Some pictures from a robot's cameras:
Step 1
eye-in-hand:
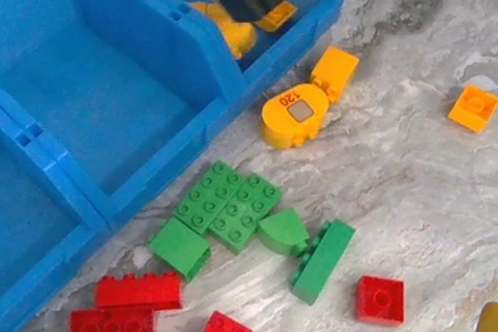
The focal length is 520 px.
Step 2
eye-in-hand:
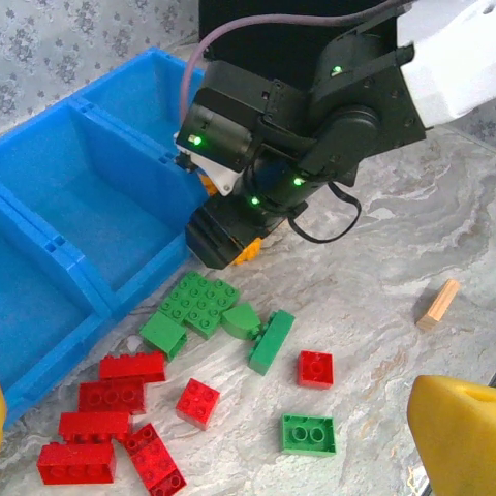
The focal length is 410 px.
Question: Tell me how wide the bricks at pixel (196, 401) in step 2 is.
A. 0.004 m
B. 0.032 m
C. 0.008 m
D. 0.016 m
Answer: B

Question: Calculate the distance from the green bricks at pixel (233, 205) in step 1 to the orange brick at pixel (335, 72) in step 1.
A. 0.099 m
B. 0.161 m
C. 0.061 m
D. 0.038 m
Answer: B

